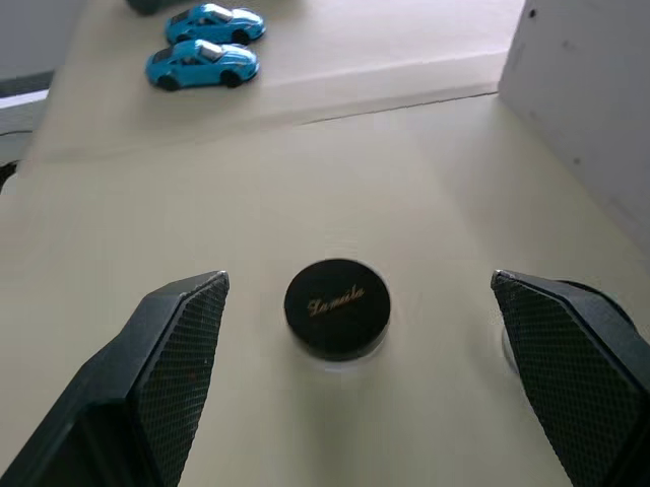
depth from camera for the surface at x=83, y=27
18.5 in
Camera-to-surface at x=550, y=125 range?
11.0 in
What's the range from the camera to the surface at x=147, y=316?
2.8 in
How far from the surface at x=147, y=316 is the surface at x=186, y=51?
13.1 in
